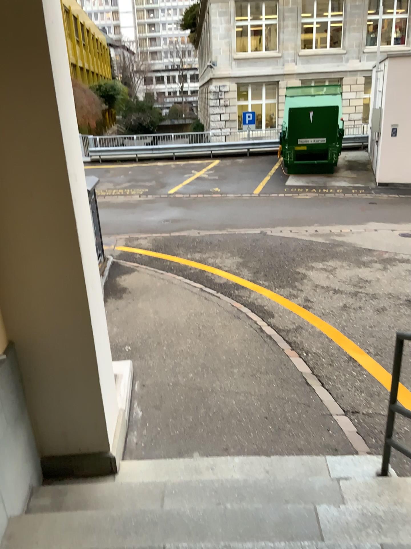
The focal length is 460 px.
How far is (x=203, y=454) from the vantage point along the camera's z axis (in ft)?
9.77

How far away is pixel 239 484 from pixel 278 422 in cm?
92

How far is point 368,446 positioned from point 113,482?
173 cm

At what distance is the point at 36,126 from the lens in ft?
7.17

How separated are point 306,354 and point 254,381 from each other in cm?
69

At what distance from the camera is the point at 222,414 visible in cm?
350

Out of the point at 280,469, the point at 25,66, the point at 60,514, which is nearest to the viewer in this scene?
the point at 25,66

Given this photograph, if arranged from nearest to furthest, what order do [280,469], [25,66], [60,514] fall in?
[25,66]
[60,514]
[280,469]

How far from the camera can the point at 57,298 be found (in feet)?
8.22

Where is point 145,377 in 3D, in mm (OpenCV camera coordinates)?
(-525, 968, 4059)

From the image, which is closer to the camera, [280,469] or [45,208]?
[45,208]

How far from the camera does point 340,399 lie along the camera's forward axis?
11.9 ft

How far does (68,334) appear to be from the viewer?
259 centimetres

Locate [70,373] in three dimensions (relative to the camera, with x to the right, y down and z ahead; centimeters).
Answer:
(-79, 61, 268)

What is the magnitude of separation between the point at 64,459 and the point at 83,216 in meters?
1.54

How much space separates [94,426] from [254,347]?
204 centimetres

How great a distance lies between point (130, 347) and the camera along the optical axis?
180 inches

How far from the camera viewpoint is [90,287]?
8.28 feet

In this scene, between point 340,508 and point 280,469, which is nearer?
point 340,508

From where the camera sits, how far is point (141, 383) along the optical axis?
3988 mm

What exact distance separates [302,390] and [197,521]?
181 cm

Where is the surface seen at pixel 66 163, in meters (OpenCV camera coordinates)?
(-0.71, -0.54, 2.34)
